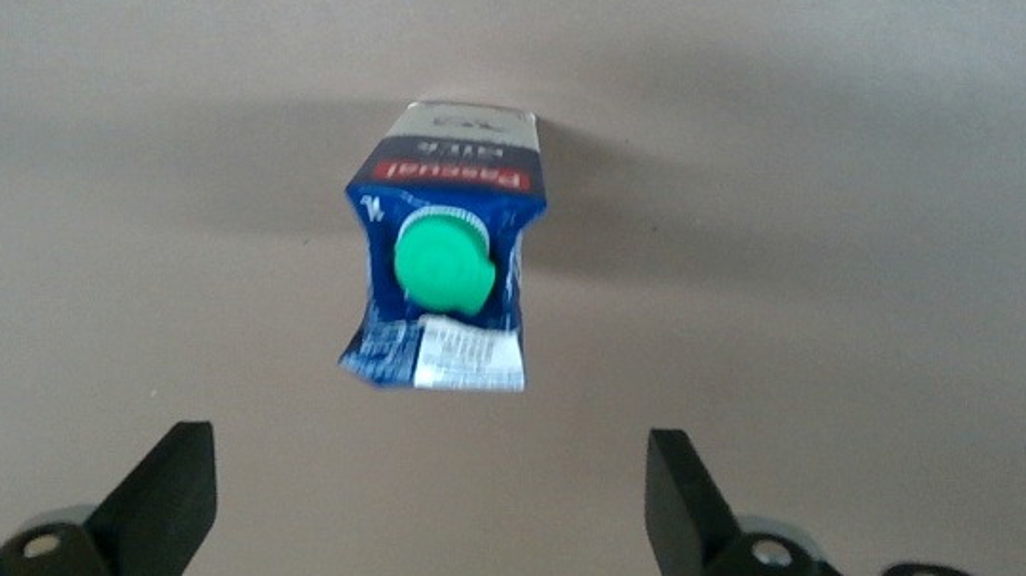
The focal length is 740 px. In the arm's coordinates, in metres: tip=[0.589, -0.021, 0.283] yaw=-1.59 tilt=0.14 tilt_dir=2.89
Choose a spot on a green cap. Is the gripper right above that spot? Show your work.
Green cap: pixel (444, 268)
Where the gripper would land: (456, 316)
Error right in the image ≈ -0.003 m
Error up in the image ≈ 0.019 m
Image right, in the arm's axes = (cos(yaw), sin(yaw)) = (cos(-1.59), sin(-1.59)) = (-0.019, -1.000)
Image up, in the arm's axes = (-sin(yaw), cos(yaw)) = (1.000, -0.019)
Move = error right × image right + error up × image up = -0.003 × (-0.019, -1.000) + 0.019 × (1.000, -0.019) = (0.019, 0.003) m
Goal = tip + move = (0.589, -0.021) + (0.019, 0.003) = (0.608, -0.018) m
Distance to move = √(0.019² + 0.003²) = 0.019 m
Lined up (within 0.02 m)? 0.019 < 0.02, so yes
